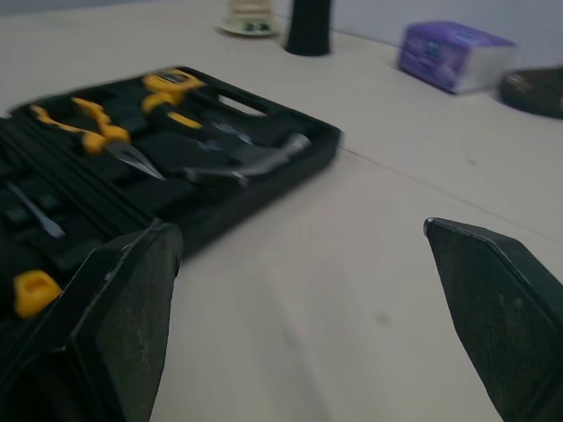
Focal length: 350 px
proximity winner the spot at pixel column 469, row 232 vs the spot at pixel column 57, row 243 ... spot at pixel column 469, row 232
